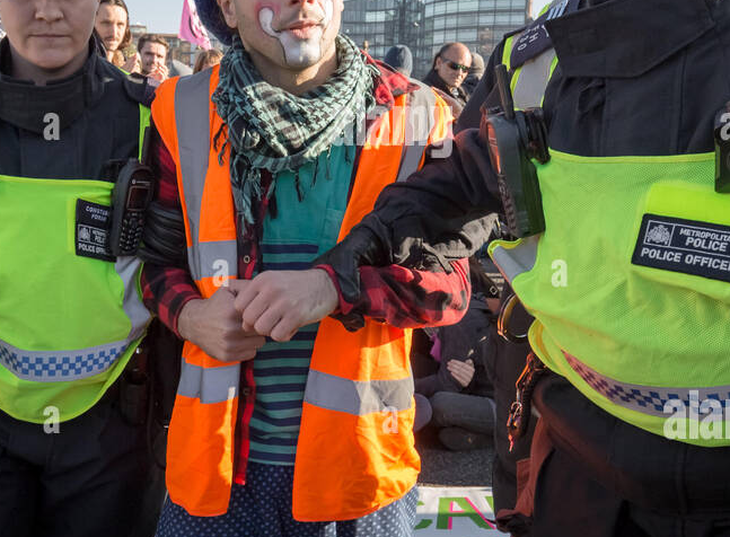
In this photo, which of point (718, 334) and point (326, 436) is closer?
point (718, 334)

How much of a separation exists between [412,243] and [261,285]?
0.33 m

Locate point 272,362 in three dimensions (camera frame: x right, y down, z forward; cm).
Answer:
(-21, 21, 186)

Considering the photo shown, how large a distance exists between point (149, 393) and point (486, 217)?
3.17 feet

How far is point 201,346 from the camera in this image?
5.62 feet

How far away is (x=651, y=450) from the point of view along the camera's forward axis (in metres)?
1.33

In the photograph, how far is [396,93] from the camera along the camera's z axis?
194cm

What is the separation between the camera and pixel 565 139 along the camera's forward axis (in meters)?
1.43

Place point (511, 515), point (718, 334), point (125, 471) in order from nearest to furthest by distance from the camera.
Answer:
1. point (718, 334)
2. point (511, 515)
3. point (125, 471)

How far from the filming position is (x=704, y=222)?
4.00ft

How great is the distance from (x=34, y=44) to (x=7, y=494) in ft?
3.63

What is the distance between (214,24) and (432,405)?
282cm

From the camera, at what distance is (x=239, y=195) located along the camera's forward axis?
181cm

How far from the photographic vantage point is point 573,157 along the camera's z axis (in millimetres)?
1382

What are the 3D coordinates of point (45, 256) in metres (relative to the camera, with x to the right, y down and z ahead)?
(-0.75, -0.03, 1.86)

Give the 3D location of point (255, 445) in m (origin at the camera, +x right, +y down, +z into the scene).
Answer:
(-0.25, 0.40, 1.84)

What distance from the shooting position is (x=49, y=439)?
6.42ft

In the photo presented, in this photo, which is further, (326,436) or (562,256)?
(326,436)

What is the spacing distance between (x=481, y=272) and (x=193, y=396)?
75.4 inches

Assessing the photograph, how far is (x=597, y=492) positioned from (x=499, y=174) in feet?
2.01

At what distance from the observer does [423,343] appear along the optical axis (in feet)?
15.5

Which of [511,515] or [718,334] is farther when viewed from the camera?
[511,515]

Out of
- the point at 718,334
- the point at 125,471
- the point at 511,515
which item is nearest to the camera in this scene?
the point at 718,334
